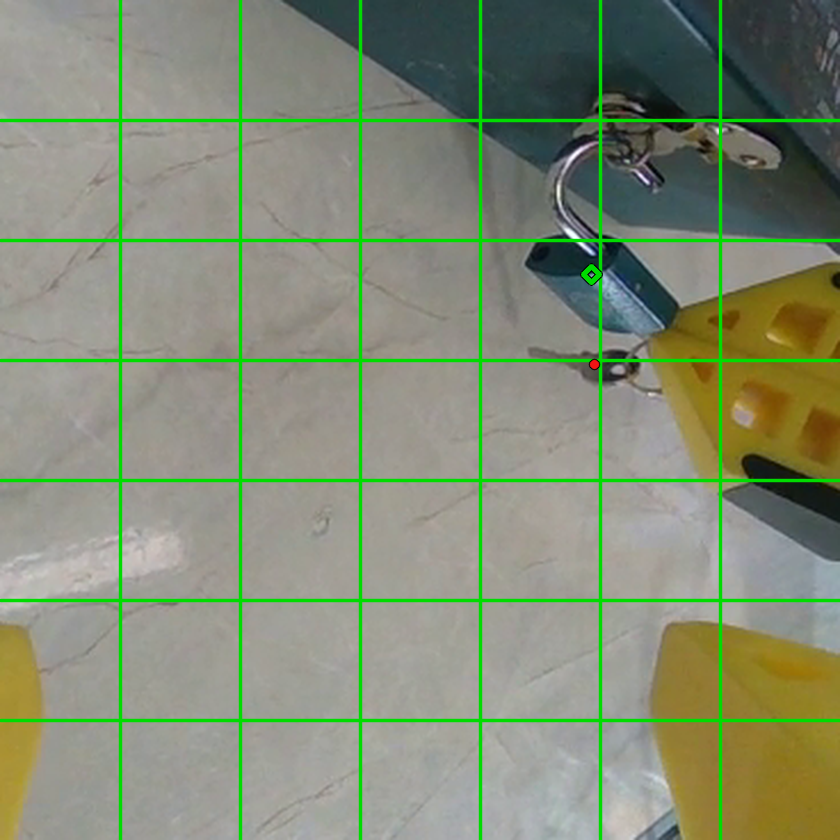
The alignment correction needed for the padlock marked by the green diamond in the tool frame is 52 mm right and 1 mm up.
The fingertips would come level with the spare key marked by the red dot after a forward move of 163 mm.
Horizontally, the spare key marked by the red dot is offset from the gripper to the right.
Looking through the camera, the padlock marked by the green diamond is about 186 mm away.
